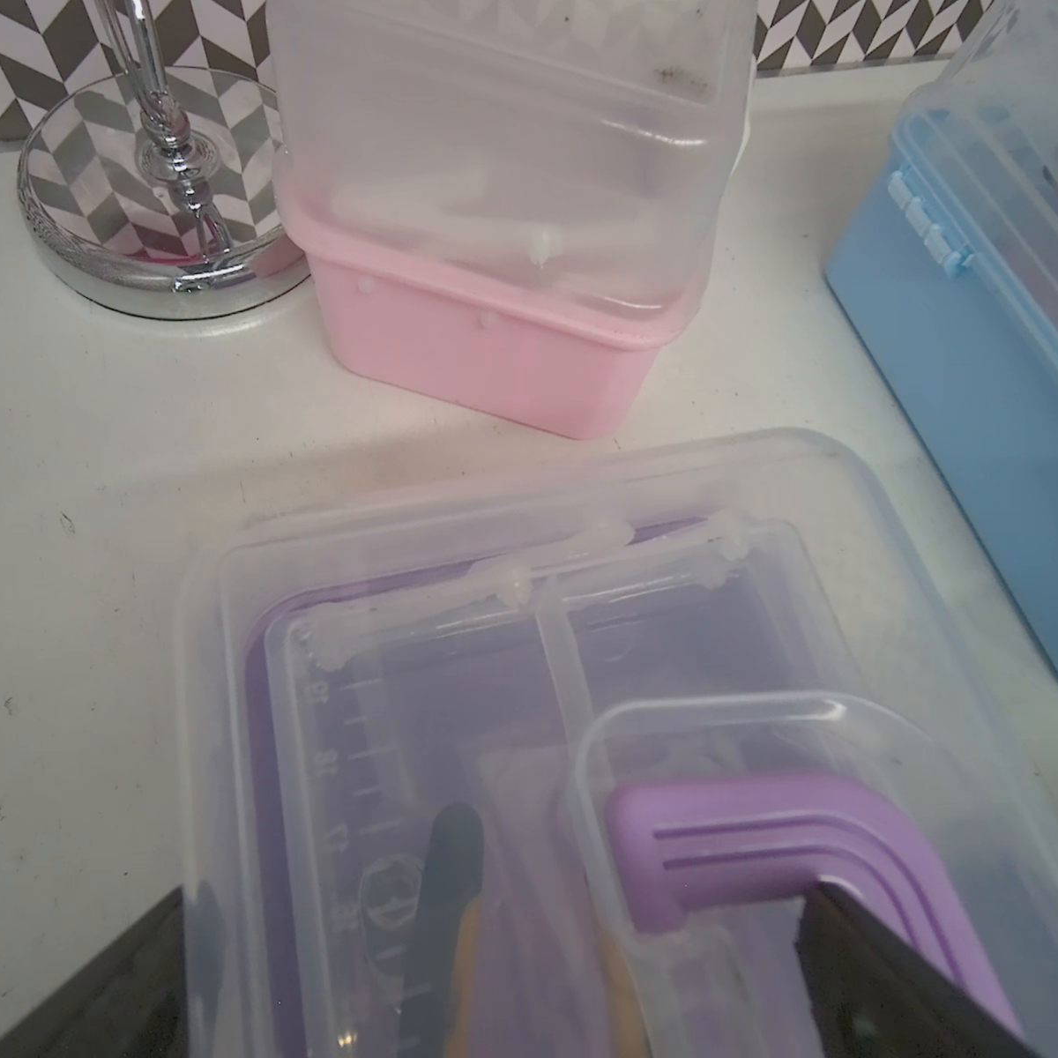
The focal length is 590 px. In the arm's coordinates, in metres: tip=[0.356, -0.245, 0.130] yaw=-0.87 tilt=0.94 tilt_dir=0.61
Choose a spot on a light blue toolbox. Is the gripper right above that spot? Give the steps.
Light blue toolbox: pixel (1049, 413)
Spot straight below the gripper: (425, 882)
Error right in the picture ≈ 0.240 m
Error up in the picture ≈ 0.154 m
Picture right, in the arm's axes = (cos(yaw), sin(yaw)) = (cos(-0.87), sin(-0.87)) = (0.645, -0.764)
Picture up, in the arm's axes = (-sin(yaw), cos(yaw)) = (0.764, 0.645)
Move = error right × picture right + error up × picture up = 0.240 × (0.645, -0.764) + 0.154 × (0.764, 0.645) = (0.272, -0.084) m
Goal = tip + move = (0.356, -0.245) + (0.272, -0.084) = (0.628, -0.329) m
Distance to move = √(0.272² + (-0.084)²) = 0.285 m
Lined up (within 0.02 m)? 0.285 ≥ 0.02, so no
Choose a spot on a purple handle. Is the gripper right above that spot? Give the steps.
Purple handle: pixel (771, 842)
Spot straight below the gripper: (425, 882)
Error right in the picture ≈ 0.041 m
Error up in the picture ≈ 0.006 m
Picture right, in the arm's axes = (cos(yaw), sin(yaw)) = (cos(-0.87), sin(-0.87)) = (0.645, -0.764)
Picture up, in the arm's axes = (-sin(yaw), cos(yaw)) = (0.764, 0.645)
Move = error right × picture right + error up × picture up = 0.041 × (0.645, -0.764) + 0.006 × (0.764, 0.645) = (0.031, -0.027) m
Goal = tip + move = (0.356, -0.245) + (0.031, -0.027) = (0.387, -0.272) m
Distance to move = √(0.031² + (-0.027)²) = 0.041 m
Lined up (within 0.02 m)? 0.041 ≥ 0.02, so no
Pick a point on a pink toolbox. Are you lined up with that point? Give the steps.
Pink toolbox: pixel (479, 346)
Spot straight below the gripper: (425, 882)
Error right in the picture ≈ 0.015 m
Error up in the picture ≈ 0.179 m
Picture right, in the arm's axes = (cos(yaw), sin(yaw)) = (cos(-0.87), sin(-0.87)) = (0.645, -0.764)
Picture up, in the arm's axes = (-sin(yaw), cos(yaw)) = (0.764, 0.645)
Move = error right × picture right + error up × picture up = 0.015 × (0.645, -0.764) + 0.179 × (0.764, 0.645) = (0.146, 0.104) m
Goal = tip + move = (0.356, -0.245) + (0.146, 0.104) = (0.502, -0.141) m
Distance to move = √(0.146² + 0.104²) = 0.179 m
Lined up (within 0.02 m)? 0.179 ≥ 0.02, so no
